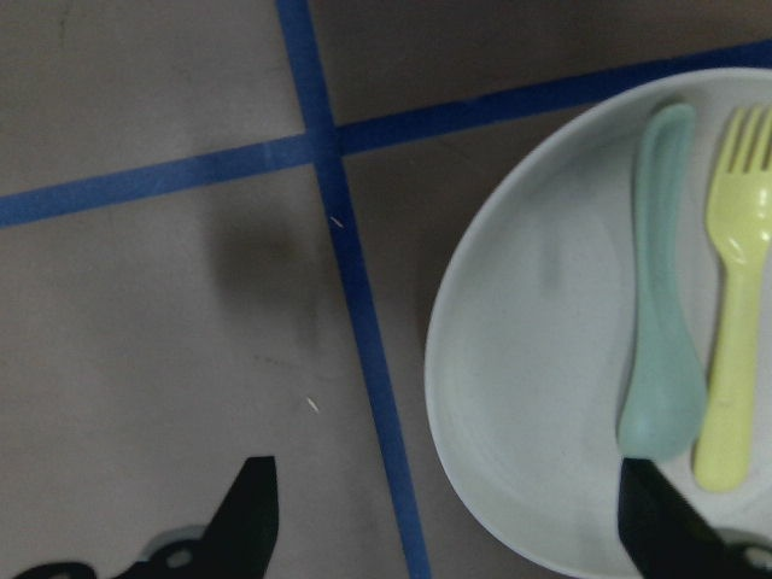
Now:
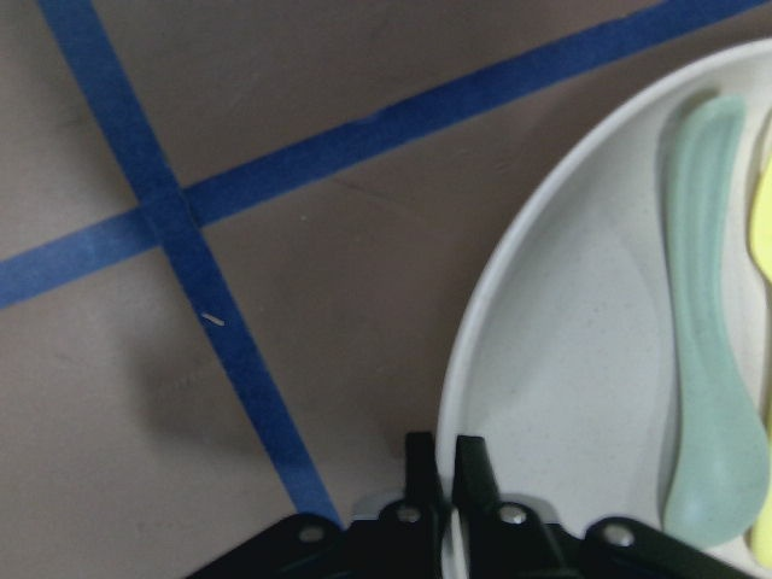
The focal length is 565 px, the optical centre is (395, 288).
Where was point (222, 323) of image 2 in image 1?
[342, 226]
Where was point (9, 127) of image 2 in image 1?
[237, 65]
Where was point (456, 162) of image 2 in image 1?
[526, 142]
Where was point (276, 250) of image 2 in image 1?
[388, 181]
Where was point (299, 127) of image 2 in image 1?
[423, 98]
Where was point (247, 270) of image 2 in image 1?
[366, 192]
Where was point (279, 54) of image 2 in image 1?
[421, 46]
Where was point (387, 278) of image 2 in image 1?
[460, 216]
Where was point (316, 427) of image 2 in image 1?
[387, 315]
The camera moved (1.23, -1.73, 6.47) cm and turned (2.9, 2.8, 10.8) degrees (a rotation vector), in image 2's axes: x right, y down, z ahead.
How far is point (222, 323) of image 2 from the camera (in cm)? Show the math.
Same point in image 1: (342, 226)
Lens distortion: small
Without the rotation = (342, 226) rotated by (-2.9, -2.8, -10.8) degrees = (306, 268)
Parallax in x = 306 - 222 = 84 px
Pixels from centre = 306 - 395 = -89 px
Depth = (focal length * move right - pixels from centre * move ahead) / parallax = (565 * 1.23 - (-89) * 6.47) / 84 = (694.95 - (-575.83)) / 84 = 1270.78 / 84 = 15.1 cm
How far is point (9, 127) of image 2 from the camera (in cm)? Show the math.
Same point in image 1: (237, 65)
Lens distortion: small
Without the rotation = (237, 65) rotated by (-2.9, -2.8, -10.8) degrees = (173, 130)
Parallax in x = 173 - 9 = 164 px
Pixels from centre = 173 - 395 = -222 px
Depth = (focal length * move right - pixels from centre * move ahead) / parallax = (565 * 1.23 - (-222) * 6.47) / 164 = (694.95 - (-1436.34)) / 164 = 2131.29 / 164 = 13.0 cm
